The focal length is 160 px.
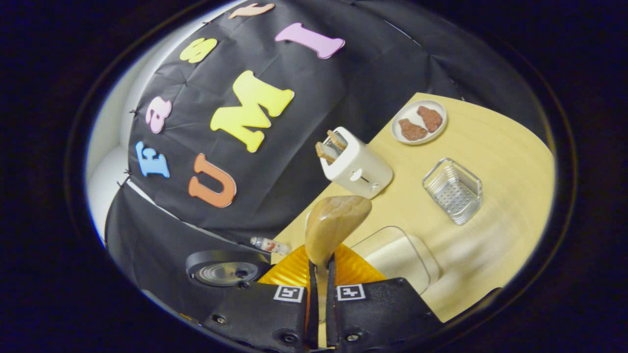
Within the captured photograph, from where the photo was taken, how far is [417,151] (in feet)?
1.289

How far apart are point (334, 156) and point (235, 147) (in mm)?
529

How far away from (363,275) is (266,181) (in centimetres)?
77.5

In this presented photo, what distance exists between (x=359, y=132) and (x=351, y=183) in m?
0.409

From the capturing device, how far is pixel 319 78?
544mm

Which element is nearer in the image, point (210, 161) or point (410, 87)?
point (410, 87)

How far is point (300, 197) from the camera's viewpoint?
863 millimetres

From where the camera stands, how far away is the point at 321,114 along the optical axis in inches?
25.21

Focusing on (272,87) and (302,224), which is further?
(302,224)

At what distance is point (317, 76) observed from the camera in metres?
0.539

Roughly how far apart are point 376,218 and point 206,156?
0.843m

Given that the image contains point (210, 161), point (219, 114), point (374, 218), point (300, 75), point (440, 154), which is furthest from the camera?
point (210, 161)

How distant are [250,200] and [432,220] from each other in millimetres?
841

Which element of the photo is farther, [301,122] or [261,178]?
[261,178]

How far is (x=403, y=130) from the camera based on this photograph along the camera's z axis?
459 millimetres

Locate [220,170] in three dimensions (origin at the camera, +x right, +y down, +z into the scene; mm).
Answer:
(-509, -54, 735)

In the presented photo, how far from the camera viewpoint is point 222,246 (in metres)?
0.838

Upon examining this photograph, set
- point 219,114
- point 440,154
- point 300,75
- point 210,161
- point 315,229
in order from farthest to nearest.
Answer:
point 210,161 → point 219,114 → point 300,75 → point 440,154 → point 315,229

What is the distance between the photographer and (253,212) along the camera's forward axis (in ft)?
2.819

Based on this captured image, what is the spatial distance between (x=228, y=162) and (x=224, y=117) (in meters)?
0.263

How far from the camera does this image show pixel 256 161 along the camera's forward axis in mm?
741

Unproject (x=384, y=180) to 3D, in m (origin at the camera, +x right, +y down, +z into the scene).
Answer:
(0.187, 0.003, 0.404)

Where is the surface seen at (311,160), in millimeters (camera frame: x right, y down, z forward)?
(-22, -107, 753)
